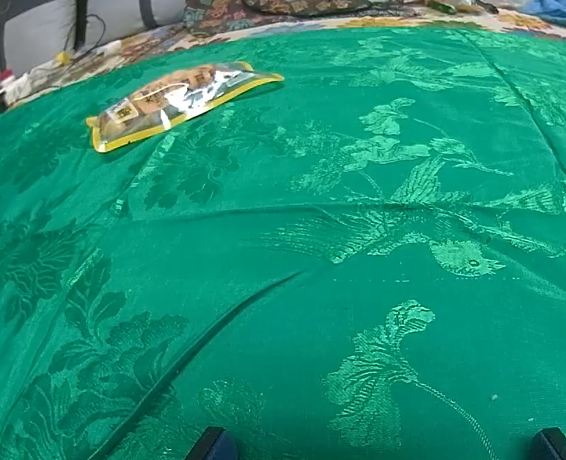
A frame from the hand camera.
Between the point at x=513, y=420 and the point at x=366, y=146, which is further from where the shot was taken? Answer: The point at x=366, y=146.
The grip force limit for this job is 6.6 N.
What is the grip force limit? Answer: 6.6 N
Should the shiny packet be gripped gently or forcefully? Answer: Gently
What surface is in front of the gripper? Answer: It is a shiny green cloth with bird and flower patterns.
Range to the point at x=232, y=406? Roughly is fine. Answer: 13 centimeters.
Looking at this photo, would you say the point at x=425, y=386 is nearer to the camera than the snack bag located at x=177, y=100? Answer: Yes.
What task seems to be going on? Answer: Probably picking up a package
